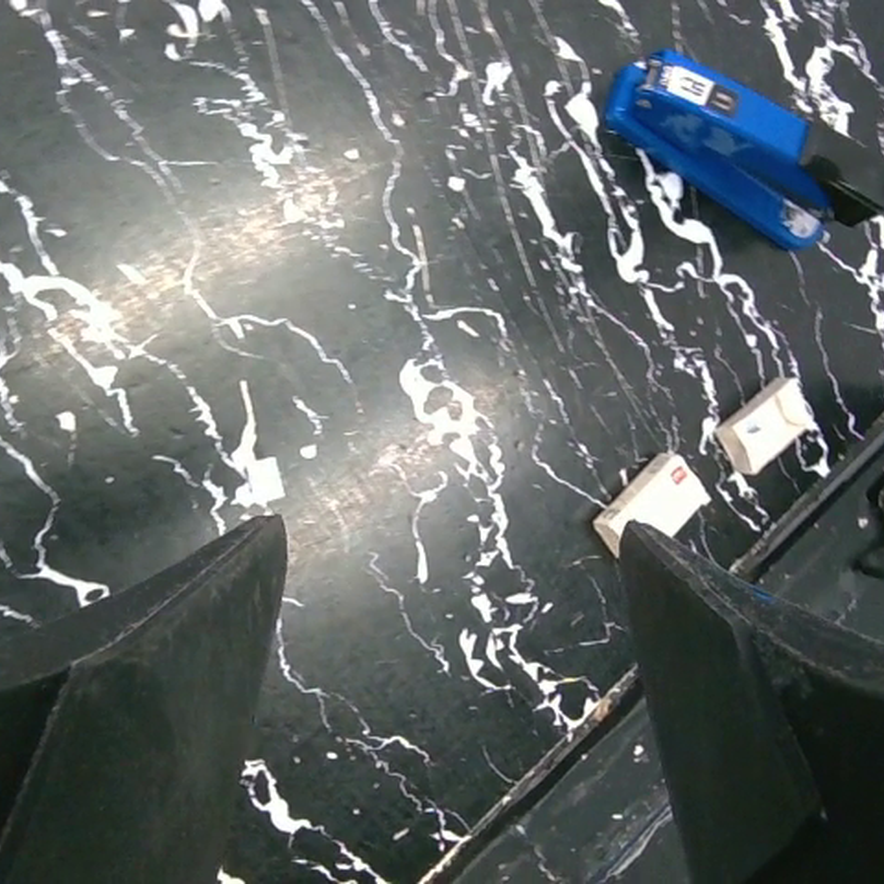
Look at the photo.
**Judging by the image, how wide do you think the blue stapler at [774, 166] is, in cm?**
Around 5.2 centimeters.

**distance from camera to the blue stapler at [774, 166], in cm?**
Around 35.2 centimeters.

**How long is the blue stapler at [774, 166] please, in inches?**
Around 5.7 inches.

